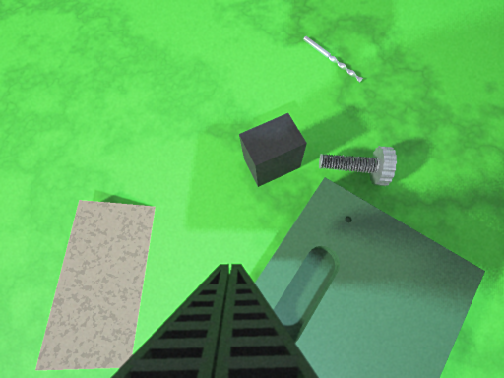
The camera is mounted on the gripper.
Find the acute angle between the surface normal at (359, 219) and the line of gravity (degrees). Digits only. 0
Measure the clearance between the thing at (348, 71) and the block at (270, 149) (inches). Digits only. 3.5
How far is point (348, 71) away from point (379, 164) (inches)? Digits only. 4.0
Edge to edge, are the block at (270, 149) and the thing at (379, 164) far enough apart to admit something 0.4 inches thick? yes
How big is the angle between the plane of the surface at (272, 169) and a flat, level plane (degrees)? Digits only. 90
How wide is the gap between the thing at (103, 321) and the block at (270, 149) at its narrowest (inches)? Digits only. 3.1
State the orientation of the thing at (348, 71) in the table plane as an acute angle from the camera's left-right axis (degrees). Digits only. 49
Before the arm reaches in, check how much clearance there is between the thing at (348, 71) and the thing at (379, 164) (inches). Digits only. 2.9
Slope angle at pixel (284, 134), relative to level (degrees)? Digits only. 0
